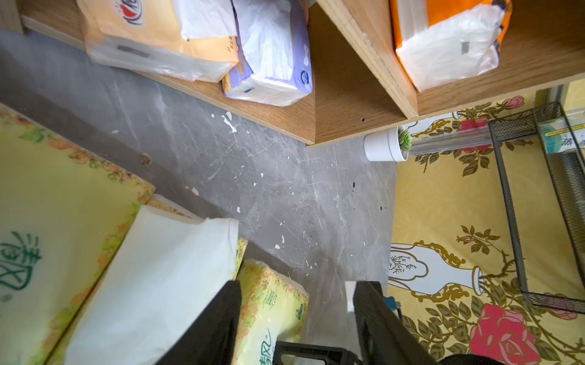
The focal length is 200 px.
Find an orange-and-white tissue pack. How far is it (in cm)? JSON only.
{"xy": [448, 33], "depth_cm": 16.3}
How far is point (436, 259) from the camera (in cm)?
60.2
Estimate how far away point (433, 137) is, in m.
0.764
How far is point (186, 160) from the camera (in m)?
0.207
